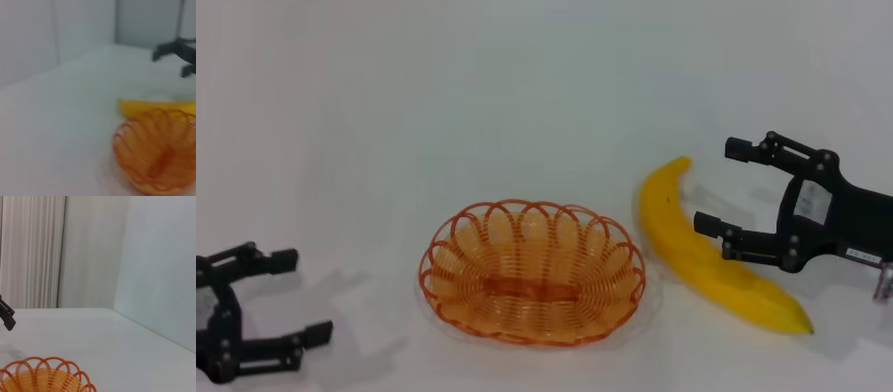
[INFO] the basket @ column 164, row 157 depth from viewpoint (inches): 14.1
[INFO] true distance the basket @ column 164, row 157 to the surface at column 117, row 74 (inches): 14.6
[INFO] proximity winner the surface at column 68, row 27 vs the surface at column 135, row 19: surface at column 68, row 27
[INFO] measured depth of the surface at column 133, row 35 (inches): 38.8
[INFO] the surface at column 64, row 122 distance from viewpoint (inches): 18.0
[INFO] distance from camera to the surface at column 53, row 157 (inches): 14.5
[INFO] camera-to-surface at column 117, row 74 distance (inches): 27.4
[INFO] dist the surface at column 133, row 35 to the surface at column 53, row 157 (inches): 28.8
